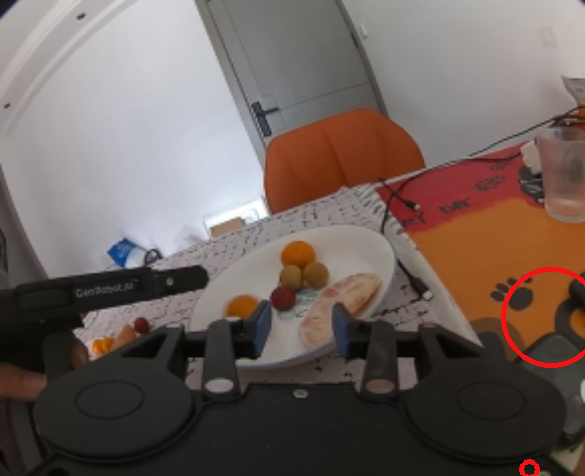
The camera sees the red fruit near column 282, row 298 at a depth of 10.1 inches.
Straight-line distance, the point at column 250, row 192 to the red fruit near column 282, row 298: 63.6 inches.
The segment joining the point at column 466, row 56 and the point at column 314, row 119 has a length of 43.7 inches.
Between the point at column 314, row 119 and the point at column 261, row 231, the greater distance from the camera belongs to the point at column 314, row 119.
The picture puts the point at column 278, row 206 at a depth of 29.1 inches.
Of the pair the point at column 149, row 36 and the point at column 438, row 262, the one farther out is the point at column 149, row 36.
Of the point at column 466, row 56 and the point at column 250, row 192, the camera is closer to the point at column 466, row 56.
